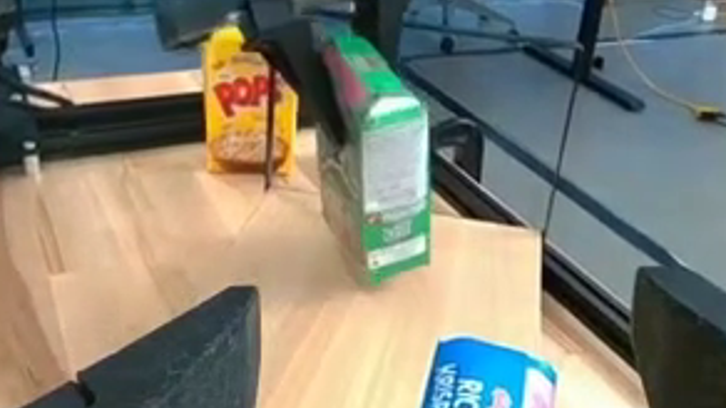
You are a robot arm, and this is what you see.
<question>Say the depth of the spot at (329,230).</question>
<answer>approx. 0.54 meters</answer>
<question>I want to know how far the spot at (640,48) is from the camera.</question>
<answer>approx. 4.12 meters</answer>
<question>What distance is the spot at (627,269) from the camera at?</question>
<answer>approx. 2.27 meters</answer>
